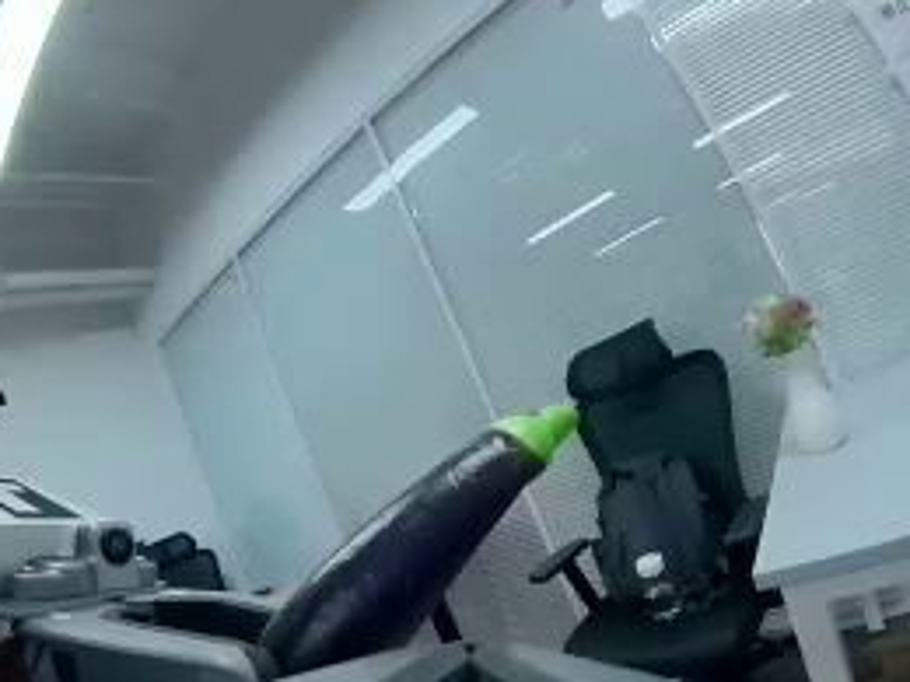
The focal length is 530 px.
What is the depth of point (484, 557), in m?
2.13
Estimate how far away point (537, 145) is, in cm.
172.4
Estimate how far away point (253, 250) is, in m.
2.58
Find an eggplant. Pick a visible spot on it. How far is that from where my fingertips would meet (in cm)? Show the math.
Where the fingertips would meet: pixel (451, 640), depth ≈ 10.7 cm
Eggplant: pixel (411, 526), depth ≈ 17.6 cm
Forward = object depth - fingertip depth = 17.6 - 10.7 = 6.9 cm
Right of the fingertips ≈ -1.8 cm
Down from the fingertips ≈ -0.7 cm
Total distance = √(forward² + right² + down²) = √(6.9² + (-1.8)² + (-0.7)²) = 7.2 cm
